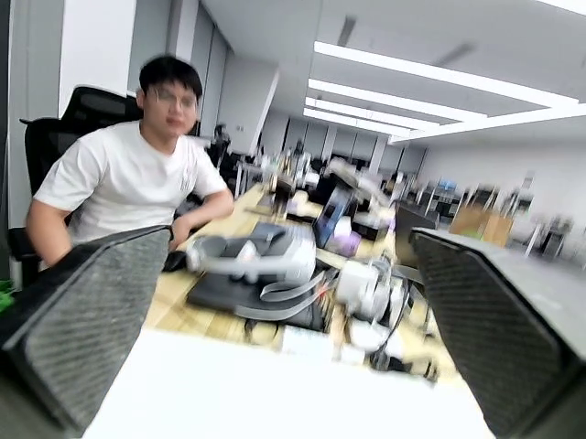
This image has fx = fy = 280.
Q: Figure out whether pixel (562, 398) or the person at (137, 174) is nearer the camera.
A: Looks like pixel (562, 398).
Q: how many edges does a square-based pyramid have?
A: 8 edges
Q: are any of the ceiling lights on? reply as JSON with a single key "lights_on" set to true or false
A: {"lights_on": true}
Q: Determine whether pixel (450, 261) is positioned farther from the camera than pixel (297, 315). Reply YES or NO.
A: NO
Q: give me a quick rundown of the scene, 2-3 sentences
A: A man in a white T-shirt and glasses sits in a black mesh chair beside a long wooden table in an office or lab. The table is cluttered with electronics, cables and white devices with straps, and long strip lights run across the ceiling. Two dark gripper fingers frame the foreground over a plain white surface, and the image is a bit blurry.
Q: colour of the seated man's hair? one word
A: Black
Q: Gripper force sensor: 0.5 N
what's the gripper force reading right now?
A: 0.5 N
